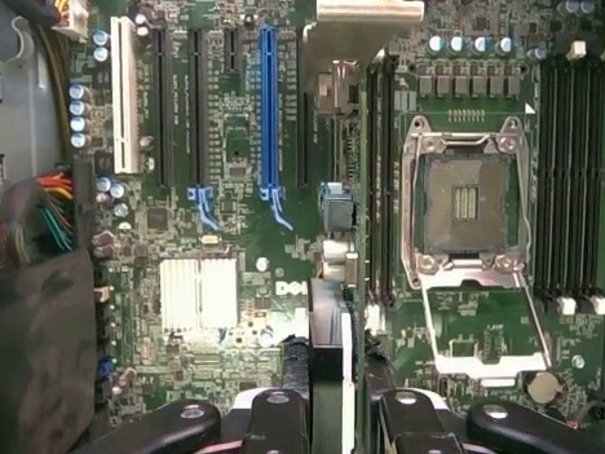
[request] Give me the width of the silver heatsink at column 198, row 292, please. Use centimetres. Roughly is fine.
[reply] It's about 4 centimetres across.
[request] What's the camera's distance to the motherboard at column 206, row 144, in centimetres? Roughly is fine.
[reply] It's 30 centimetres away.
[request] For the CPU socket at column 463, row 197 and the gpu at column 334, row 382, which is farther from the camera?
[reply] The CPU socket, it's more distant.
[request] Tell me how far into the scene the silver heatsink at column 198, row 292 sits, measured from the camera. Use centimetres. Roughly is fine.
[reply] 30 centimetres from the camera.
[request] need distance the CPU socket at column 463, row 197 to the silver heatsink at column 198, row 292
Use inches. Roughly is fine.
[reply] About 7 inches apart.
